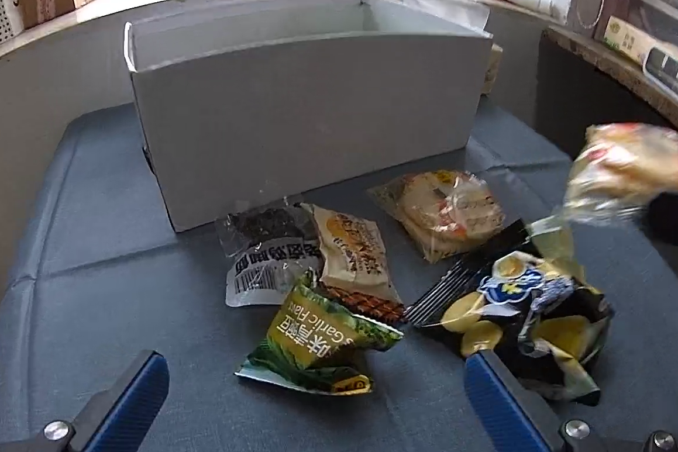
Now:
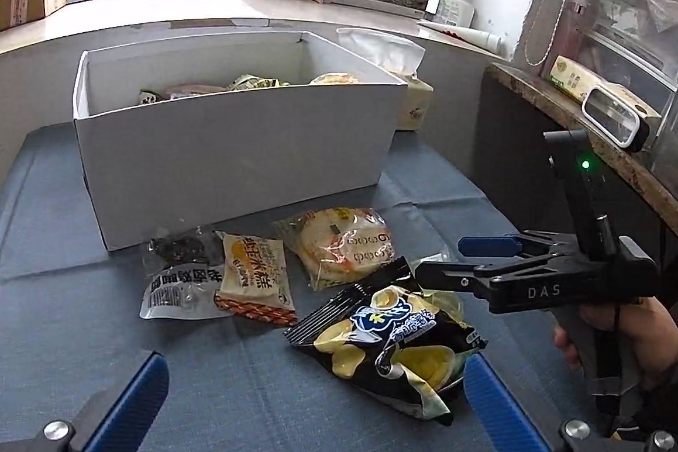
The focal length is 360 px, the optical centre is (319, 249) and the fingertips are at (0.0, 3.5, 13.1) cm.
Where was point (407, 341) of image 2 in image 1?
[548, 312]
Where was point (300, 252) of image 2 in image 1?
[405, 221]
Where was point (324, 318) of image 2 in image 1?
[446, 293]
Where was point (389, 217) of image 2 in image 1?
[487, 181]
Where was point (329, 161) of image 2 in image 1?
[419, 121]
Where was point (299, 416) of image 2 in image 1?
[430, 410]
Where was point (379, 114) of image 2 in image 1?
[466, 69]
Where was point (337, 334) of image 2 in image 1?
[467, 310]
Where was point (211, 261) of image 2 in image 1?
[306, 234]
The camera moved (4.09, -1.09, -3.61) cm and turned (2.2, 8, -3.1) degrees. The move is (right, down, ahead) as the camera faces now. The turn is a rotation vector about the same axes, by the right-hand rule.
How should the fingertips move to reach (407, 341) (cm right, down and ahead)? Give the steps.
Match in image 1: (548, 312)
Lens distortion: too large to triangulate
Depth by eye ≈ 21.0 cm
Right of the camera ≈ 5.4 cm
Down from the camera ≈ 5.6 cm
Offset = (right, down, depth) - fingertips = (5.4, 5.6, 21.0) - (0.0, 3.5, 13.1) = (5.4, 2.1, 7.9) cm
Between the fingers? no
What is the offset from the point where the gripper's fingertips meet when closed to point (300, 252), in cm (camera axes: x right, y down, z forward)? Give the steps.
Match in image 1: (405, 221)
Lens distortion: small
Without the rotation = (405, 221) rotated by (-2.2, -8, 3.1) degrees = (354, 239)
Disparity in x = 354 - 300 = 54 px
Pixels from centre = 354 - 319 = 35 px
Depth = (focal length · move right - pixels from centre · move ahead) / disparity = (360 · 4.09 - 35 · (-3.61)) / 54 = (1472.4 - (-126.35)) / 54 = 1598.75 / 54 = 29.6 cm
Right of the camera = (x - centre x) · depth / focal length = (300 - 319) · 29.6 / 360 = -1.6 cm
Down from the camera = (y - centre y) · depth / focal length = (252 - 249) · 29.6 / 360 = 0.2 cm
Offset = (right, down, depth) - fingertips = (-1.6, 0.2, 29.6) - (0.0, 3.5, 13.1) = (-1.6, -3.3, 16.5) cm
Between the fingers? no
